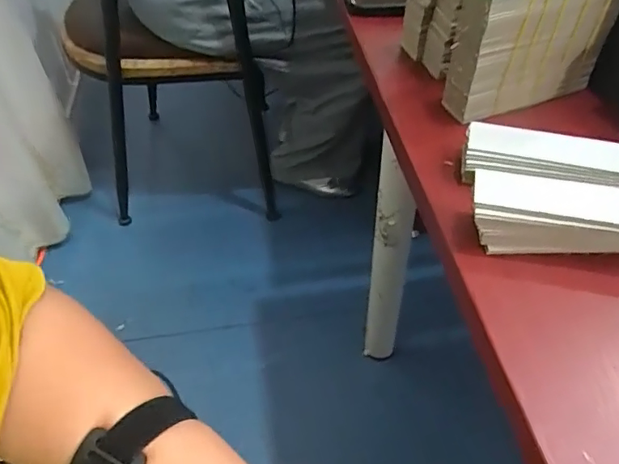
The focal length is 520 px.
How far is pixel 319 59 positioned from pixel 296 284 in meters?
0.521

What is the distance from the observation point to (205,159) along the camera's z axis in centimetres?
193.1

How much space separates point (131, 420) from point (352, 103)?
41.36 inches

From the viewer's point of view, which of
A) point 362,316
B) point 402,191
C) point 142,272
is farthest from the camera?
point 142,272

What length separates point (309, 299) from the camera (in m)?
1.226

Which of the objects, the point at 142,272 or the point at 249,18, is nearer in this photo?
the point at 249,18

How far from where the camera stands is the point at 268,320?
1215 millimetres

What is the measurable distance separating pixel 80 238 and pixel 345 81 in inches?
31.03

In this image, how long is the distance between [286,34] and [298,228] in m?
0.511

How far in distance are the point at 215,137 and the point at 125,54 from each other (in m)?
0.732

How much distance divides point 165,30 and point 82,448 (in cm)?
92.5

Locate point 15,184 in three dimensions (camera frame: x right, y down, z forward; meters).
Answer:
(-0.690, -0.111, 1.227)

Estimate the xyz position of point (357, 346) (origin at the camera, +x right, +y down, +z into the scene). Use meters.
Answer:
(0.108, 0.258, 1.160)

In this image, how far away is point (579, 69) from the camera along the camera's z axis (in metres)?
0.435

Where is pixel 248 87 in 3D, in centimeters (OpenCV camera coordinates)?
(-18.8, -44.3, 158.9)

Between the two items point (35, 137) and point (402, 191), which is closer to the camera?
point (402, 191)

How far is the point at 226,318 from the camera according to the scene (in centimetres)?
122.0

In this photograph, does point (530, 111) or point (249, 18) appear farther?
point (249, 18)

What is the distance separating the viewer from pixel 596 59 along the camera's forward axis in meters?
0.434

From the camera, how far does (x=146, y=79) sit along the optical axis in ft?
3.705

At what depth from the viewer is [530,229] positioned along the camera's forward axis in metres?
0.315

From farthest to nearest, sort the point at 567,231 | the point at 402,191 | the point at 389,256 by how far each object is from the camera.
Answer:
the point at 389,256, the point at 402,191, the point at 567,231

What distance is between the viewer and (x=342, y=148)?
4.443ft
